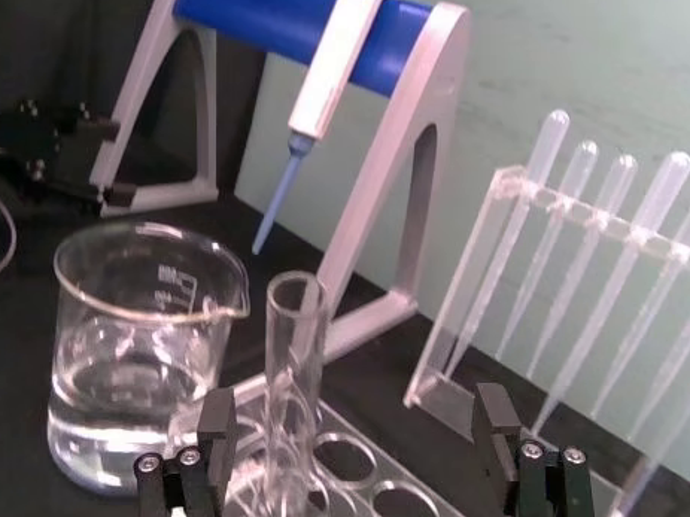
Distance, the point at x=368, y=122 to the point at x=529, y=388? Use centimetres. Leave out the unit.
54.0

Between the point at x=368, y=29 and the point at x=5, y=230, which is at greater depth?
point at x=5, y=230

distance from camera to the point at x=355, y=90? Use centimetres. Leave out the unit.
93.1

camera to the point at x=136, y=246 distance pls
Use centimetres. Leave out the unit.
32.8

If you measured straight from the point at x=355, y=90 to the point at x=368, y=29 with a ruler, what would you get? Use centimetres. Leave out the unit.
52.2

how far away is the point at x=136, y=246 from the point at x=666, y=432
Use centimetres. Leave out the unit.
33.9

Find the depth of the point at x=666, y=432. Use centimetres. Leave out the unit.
37.7

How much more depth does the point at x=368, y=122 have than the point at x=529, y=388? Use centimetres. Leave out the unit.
41.4

